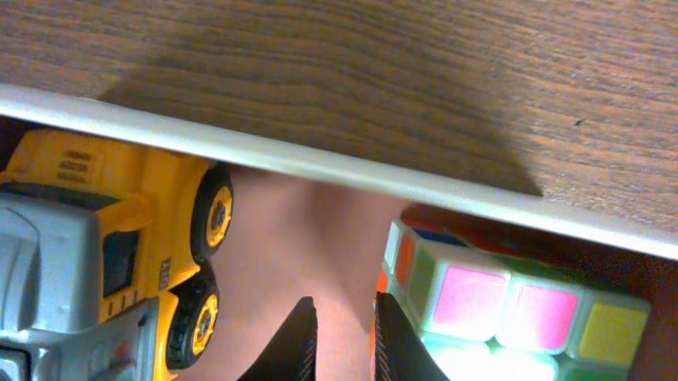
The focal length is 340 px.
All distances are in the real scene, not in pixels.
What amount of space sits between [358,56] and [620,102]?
4.12 inches

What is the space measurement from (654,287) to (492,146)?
0.070 m

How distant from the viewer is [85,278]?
0.257 feet

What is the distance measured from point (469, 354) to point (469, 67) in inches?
4.08

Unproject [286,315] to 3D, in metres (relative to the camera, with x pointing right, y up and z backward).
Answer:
(-0.021, -0.055, -0.148)

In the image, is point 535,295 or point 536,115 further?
point 536,115

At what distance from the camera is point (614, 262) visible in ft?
0.310

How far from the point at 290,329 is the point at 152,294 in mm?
51

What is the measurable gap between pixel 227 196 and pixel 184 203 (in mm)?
24

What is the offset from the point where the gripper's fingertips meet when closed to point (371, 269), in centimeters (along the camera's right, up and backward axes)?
(1.5, 0.1, -5.0)

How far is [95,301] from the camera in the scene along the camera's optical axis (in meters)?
0.081

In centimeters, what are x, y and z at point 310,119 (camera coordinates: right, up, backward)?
(-1.0, 2.8, -13.8)

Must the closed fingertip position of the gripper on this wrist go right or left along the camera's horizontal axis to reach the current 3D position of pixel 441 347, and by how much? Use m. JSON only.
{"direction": "right", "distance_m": 0.026}

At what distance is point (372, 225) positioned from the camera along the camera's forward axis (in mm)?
142

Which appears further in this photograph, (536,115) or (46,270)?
(536,115)

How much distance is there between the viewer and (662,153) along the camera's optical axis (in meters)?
0.136

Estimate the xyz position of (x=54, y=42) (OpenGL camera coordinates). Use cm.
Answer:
(-11.4, 6.0, -13.9)

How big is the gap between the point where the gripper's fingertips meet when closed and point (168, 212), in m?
0.056

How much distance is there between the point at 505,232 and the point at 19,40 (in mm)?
214

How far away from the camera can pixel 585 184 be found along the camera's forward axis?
13.8cm

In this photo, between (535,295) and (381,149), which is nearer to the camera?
(535,295)

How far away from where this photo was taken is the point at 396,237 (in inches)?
5.04

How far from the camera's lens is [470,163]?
139 millimetres

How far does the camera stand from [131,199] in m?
0.091

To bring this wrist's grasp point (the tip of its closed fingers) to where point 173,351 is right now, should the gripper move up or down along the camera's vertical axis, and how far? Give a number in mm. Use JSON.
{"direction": "down", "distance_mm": 20}
